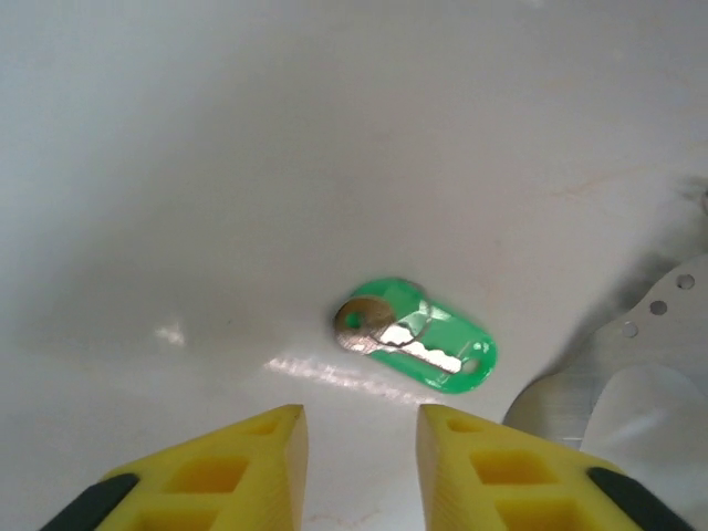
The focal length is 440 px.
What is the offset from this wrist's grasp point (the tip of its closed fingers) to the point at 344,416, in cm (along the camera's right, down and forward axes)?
(-0.4, 0.8, 3.0)

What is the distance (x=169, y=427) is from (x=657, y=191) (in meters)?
0.150

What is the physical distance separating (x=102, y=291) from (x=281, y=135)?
5.6cm

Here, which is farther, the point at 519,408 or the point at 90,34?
the point at 519,408

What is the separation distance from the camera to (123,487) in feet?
0.207

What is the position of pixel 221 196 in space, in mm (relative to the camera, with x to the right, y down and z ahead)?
(-31, -16, 101)

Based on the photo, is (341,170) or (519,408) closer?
(341,170)

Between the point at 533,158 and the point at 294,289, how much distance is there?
7.1cm

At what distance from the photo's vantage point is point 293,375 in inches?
4.61

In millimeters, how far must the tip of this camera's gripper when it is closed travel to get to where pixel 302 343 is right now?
30

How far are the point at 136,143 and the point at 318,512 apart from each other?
115 mm

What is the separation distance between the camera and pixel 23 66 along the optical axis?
0.087m

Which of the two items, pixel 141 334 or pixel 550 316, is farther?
pixel 550 316

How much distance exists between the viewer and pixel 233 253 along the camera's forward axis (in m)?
0.105

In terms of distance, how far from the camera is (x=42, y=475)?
11.1cm

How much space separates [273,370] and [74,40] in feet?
0.283

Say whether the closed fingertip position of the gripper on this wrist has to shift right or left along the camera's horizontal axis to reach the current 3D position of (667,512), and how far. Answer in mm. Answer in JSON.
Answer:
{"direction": "right", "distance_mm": 39}

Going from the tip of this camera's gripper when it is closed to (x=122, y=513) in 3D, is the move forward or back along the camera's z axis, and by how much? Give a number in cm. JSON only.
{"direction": "back", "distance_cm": 3.6}

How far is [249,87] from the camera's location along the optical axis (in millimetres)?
96

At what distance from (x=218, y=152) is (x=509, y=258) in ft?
0.264

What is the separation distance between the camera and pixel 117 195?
3.80 inches

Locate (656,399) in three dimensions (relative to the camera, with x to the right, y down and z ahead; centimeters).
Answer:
(9.9, 4.4, 14.2)

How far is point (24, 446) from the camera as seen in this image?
10.8cm

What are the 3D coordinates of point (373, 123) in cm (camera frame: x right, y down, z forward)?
(0.4, -3.4, 10.3)

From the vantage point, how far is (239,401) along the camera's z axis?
0.116m
